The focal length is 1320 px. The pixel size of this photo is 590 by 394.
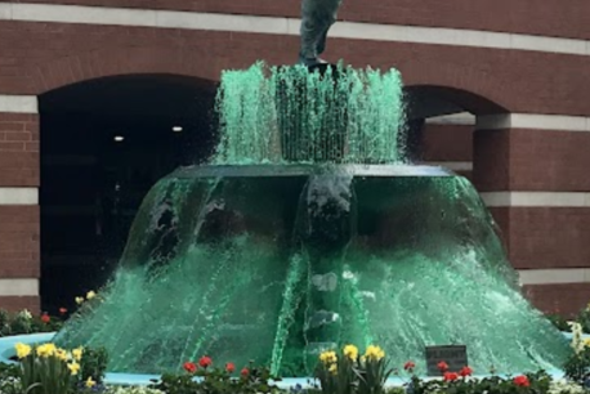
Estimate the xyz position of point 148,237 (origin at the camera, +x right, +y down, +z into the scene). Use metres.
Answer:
(-1.25, 0.35, 11.39)

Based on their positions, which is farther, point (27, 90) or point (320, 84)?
point (27, 90)

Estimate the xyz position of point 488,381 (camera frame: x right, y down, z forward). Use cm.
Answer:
(128, 121, 879)

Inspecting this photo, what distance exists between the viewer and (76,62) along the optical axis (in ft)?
51.9

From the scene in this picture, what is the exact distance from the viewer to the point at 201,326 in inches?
429

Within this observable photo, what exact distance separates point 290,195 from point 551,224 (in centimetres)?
884

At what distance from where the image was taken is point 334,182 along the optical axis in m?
10.5

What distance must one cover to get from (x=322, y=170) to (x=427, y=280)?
1400 millimetres

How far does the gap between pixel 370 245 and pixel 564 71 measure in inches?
344

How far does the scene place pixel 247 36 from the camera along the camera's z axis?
16.7m

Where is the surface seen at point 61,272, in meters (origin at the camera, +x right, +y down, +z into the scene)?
(-4.49, 1.44, 25.62)

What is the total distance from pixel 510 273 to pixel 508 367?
1.66 m

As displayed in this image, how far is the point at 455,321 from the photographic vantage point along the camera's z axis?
11.0 meters

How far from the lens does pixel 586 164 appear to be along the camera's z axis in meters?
19.0

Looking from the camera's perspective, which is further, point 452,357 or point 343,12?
point 343,12

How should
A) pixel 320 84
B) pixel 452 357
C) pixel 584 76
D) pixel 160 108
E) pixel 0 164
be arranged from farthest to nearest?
pixel 160 108 → pixel 584 76 → pixel 0 164 → pixel 320 84 → pixel 452 357

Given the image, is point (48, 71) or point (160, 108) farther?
point (160, 108)

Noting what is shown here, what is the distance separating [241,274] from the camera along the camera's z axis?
35.9 ft

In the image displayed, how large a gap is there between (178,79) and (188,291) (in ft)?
19.1

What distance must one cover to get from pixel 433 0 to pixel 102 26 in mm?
4599

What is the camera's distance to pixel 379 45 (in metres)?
17.4

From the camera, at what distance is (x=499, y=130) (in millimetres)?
18493

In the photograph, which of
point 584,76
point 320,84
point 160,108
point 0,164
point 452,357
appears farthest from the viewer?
point 160,108
